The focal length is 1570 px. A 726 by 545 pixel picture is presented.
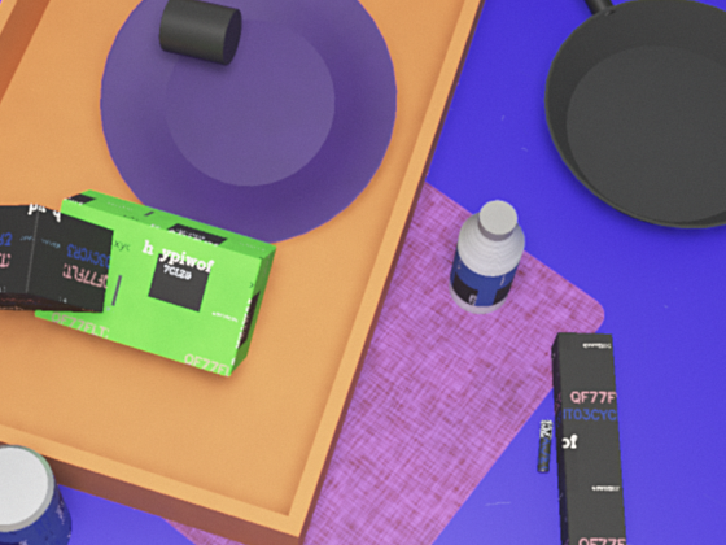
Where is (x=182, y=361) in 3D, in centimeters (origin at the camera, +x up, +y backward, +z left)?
(-7.1, -126.1, 14.6)

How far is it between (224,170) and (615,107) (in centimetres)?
36.6

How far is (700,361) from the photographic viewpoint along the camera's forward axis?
134.8cm

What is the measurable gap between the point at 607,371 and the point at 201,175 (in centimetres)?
39.5

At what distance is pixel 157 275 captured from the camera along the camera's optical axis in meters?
1.251

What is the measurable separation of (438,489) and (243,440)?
6.55 inches

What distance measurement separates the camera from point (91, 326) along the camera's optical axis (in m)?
1.266

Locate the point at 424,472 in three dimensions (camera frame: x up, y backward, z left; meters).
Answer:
(-0.165, -1.293, -0.051)

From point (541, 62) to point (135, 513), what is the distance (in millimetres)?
562

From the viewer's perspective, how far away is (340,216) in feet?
4.544

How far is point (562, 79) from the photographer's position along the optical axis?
1.429 m

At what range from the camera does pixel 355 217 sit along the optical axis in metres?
1.385

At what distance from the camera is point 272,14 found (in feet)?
4.607

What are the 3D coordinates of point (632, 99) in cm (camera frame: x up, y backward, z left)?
(16.1, -145.0, -25.0)

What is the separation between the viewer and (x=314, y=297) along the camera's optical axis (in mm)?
1351

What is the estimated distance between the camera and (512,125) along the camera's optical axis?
4.713ft
